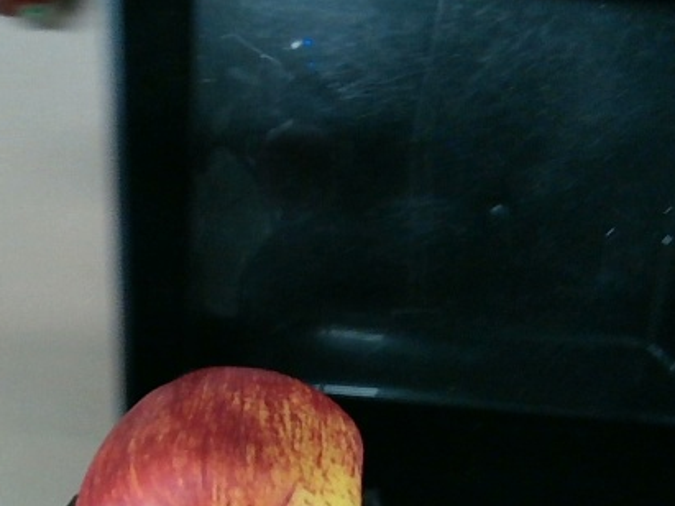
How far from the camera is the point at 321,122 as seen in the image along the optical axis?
0.298m

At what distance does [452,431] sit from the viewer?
329 millimetres

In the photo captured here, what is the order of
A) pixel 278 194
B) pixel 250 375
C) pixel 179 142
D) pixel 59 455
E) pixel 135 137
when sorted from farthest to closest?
pixel 59 455 → pixel 278 194 → pixel 179 142 → pixel 135 137 → pixel 250 375

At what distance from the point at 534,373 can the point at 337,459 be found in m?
0.240

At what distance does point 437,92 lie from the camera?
29.6 centimetres

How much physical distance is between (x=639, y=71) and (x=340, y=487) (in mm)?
247

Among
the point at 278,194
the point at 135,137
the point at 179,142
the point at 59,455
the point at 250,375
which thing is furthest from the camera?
the point at 59,455

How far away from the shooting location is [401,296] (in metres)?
0.330

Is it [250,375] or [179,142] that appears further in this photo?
[179,142]

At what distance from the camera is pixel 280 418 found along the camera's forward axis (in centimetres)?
13.5

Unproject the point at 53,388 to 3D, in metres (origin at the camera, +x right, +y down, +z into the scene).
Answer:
(-0.162, 0.077, 0.345)

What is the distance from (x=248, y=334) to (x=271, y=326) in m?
0.013

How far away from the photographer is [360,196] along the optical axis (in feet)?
1.021

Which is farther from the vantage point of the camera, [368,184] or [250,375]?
[368,184]

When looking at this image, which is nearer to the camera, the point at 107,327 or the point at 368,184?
the point at 368,184

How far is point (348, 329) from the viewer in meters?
0.336

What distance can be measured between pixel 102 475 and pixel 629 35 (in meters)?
0.277

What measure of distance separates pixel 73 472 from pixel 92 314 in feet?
0.363

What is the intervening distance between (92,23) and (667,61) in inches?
9.99

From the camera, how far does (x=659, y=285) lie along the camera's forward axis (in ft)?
1.093

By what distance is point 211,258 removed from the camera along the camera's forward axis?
0.318 m

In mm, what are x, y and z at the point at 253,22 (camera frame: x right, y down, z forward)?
(-37, -101, 281)

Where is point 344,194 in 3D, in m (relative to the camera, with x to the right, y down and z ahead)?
(0.002, -0.028, 0.310)
